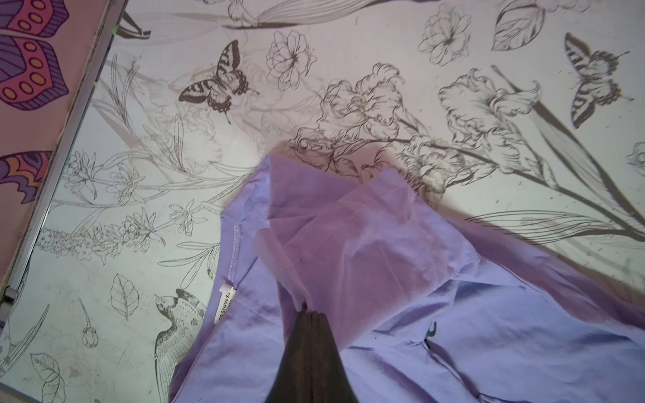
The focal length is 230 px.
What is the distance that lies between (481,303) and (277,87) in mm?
309

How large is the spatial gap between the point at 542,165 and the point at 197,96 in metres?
0.39

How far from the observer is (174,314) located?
25.6 centimetres

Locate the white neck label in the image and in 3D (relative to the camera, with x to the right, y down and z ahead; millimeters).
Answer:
(223, 303), at (-99, 111, 253)

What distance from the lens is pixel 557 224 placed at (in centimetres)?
24.4

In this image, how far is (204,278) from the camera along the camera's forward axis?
256 millimetres

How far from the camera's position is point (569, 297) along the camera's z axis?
229mm

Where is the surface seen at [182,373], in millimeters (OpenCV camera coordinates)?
(-142, 183, 249)

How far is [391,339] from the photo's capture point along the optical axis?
230 mm

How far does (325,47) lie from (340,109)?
6.9cm

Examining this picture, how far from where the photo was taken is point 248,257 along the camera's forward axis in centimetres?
25.3

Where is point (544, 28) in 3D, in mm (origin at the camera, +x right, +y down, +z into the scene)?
(255, -174, 248)

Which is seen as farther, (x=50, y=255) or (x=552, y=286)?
(x=50, y=255)

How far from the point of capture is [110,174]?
0.26 metres

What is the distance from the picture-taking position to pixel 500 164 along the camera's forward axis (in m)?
0.25

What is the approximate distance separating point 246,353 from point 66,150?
30.7 cm
